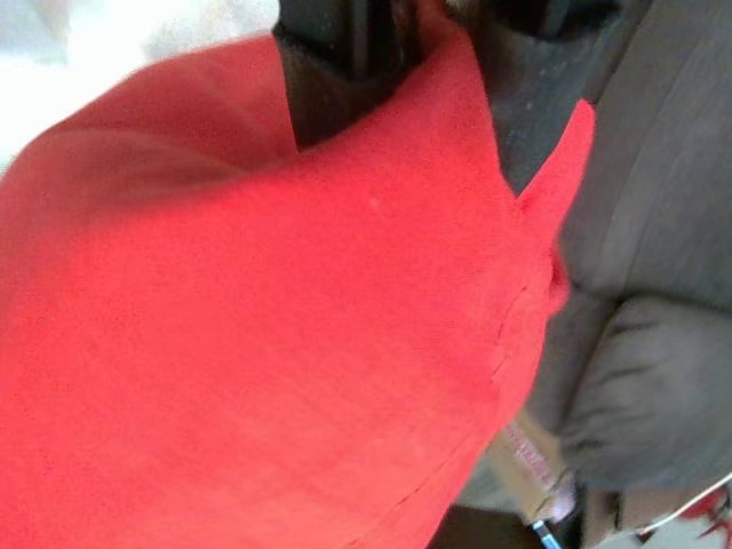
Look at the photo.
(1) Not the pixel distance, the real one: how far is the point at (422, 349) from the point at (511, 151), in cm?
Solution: Approx. 3.1 centimeters.
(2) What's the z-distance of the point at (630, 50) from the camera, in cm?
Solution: Approx. 65.6 centimeters.
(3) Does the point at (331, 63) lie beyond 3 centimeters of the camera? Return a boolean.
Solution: True
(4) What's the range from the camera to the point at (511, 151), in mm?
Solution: Approx. 61 millimeters.
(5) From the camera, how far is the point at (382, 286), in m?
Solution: Approx. 0.063 meters.
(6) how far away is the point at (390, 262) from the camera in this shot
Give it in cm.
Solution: Approx. 6.2 centimeters.
